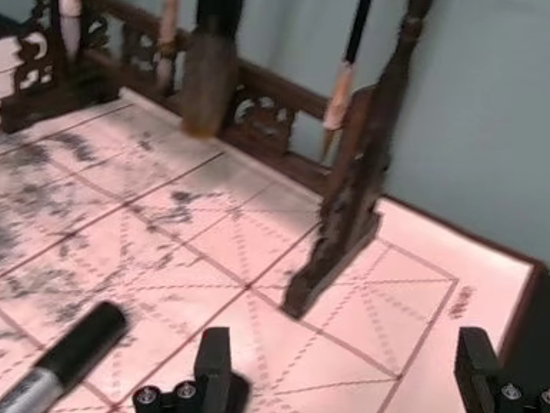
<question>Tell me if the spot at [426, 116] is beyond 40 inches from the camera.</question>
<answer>no</answer>
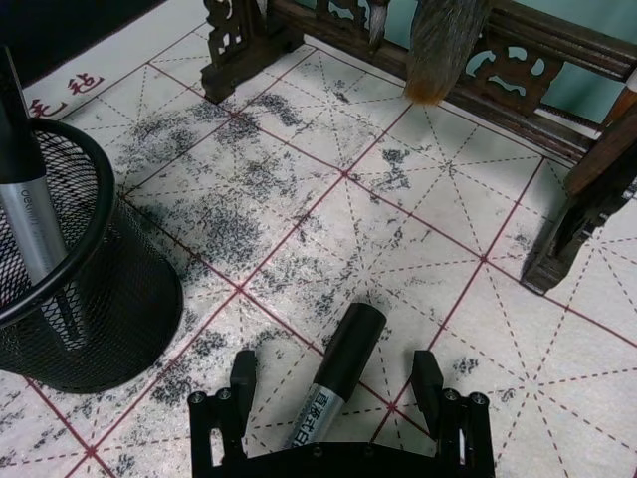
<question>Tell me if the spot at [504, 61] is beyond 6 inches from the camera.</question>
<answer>yes</answer>
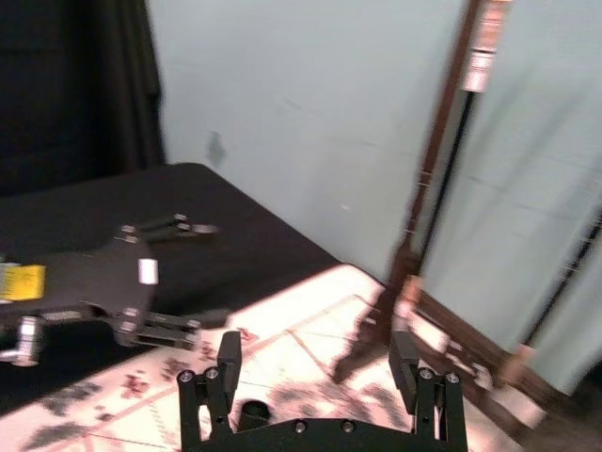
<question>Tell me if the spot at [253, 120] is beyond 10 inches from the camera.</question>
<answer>yes</answer>
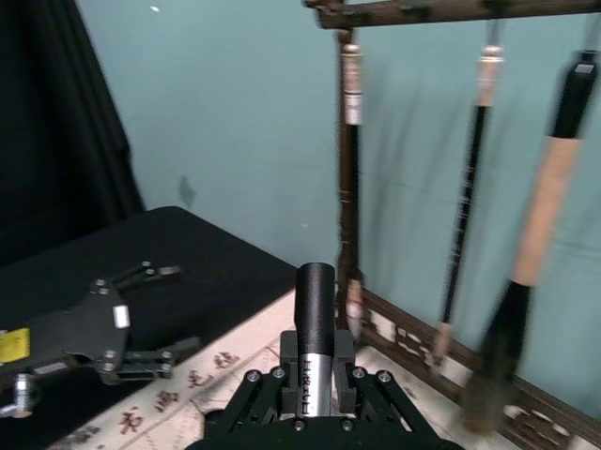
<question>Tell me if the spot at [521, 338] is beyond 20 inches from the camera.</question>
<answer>no</answer>
